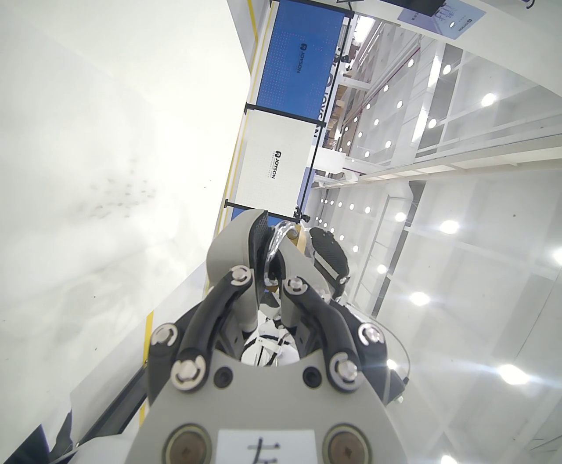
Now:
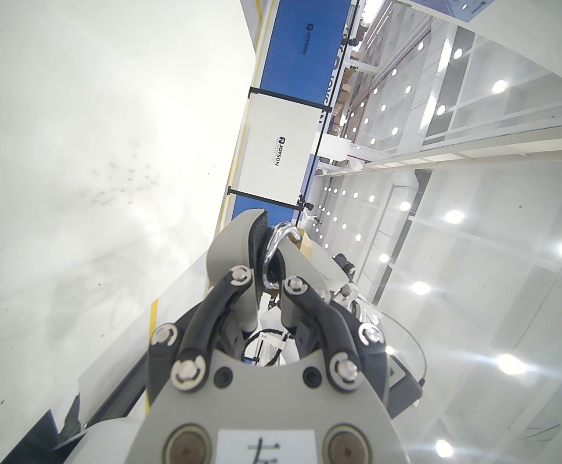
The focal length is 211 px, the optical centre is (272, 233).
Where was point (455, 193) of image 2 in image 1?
[449, 203]
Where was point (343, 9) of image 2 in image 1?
[335, 29]
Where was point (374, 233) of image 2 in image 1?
[371, 244]
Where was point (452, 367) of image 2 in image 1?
[454, 379]
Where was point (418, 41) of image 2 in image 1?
[408, 58]
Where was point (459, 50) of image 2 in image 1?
[448, 66]
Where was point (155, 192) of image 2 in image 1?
[152, 206]
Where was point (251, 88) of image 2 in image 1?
[247, 105]
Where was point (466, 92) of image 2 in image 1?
[456, 105]
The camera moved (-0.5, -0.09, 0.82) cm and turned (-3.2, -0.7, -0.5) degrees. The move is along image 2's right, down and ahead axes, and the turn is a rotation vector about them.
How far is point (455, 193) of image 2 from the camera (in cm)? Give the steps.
In image 1: (449, 203)
Lens distortion: too large to triangulate
Depth ≈ 733.2 cm
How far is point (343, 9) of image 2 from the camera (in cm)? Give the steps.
In image 1: (335, 29)
Lens distortion: too large to triangulate
Depth ≈ 247.8 cm
